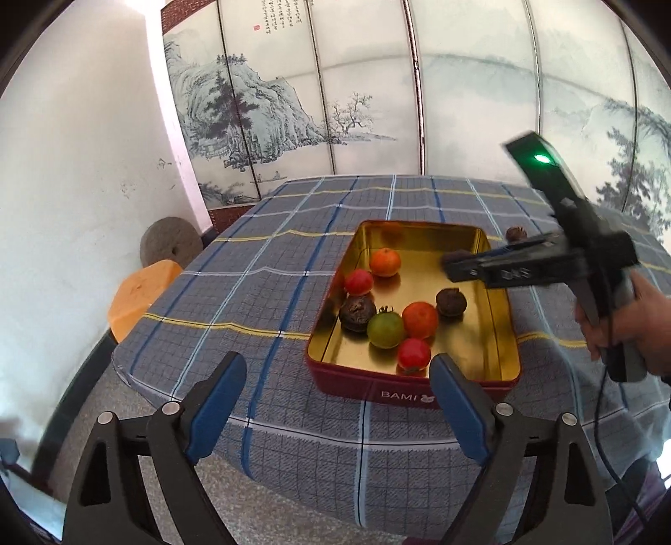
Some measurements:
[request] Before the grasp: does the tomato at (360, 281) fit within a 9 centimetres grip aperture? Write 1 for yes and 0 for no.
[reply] 1
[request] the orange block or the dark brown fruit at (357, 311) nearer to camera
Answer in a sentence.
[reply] The dark brown fruit is in front.
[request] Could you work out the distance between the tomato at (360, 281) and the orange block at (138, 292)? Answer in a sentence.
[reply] My estimate is 81.3 centimetres.
